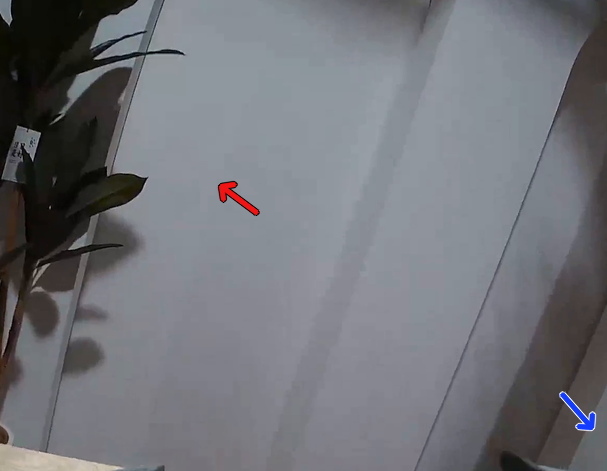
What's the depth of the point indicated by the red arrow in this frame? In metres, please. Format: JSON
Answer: {"estimate_m": 1.68}
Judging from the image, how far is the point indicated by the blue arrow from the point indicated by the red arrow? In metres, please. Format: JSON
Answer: {"estimate_m": 1.83}
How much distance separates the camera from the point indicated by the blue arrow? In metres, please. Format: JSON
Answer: {"estimate_m": 2.00}
